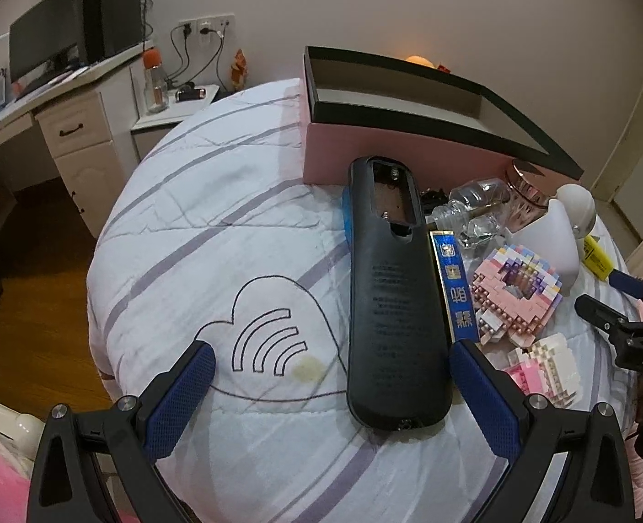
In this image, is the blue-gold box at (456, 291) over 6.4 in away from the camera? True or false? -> False.
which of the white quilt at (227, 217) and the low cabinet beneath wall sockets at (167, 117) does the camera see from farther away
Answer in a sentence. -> As for the white quilt at (227, 217) and the low cabinet beneath wall sockets at (167, 117), the farther away is the low cabinet beneath wall sockets.
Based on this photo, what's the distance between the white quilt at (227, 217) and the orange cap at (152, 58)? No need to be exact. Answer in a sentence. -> The segment joining the white quilt at (227, 217) and the orange cap at (152, 58) has a length of 40 in.
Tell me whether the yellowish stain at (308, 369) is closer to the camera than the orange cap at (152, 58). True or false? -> True.
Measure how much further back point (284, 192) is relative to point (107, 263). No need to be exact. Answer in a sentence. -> From the camera, point (284, 192) is more distant than point (107, 263) by 2 in.
